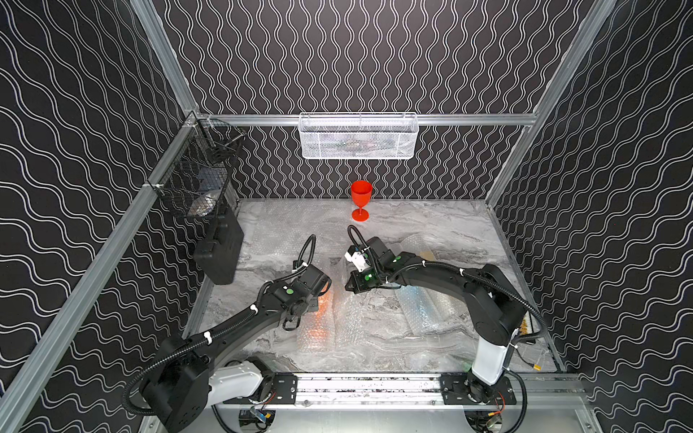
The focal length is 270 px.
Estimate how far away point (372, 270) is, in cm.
77.3
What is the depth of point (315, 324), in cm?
79.9
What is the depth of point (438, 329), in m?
0.872
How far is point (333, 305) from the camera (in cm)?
88.1
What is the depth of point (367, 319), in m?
0.890
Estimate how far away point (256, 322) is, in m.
0.511
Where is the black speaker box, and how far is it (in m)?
(218, 252), 0.836 m
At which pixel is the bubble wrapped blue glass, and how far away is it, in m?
(427, 311), 0.817 m
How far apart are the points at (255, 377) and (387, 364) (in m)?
0.384
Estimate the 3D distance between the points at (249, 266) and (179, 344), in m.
0.598
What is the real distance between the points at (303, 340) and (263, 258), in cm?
40.0
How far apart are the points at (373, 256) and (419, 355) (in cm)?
35.8
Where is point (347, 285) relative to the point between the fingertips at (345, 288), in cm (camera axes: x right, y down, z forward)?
0.6, -1.6, -1.7
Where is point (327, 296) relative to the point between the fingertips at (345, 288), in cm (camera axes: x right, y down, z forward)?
-5.9, 1.9, -2.5
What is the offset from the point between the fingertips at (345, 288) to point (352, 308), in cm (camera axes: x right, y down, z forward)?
2.2, 5.1, -4.9
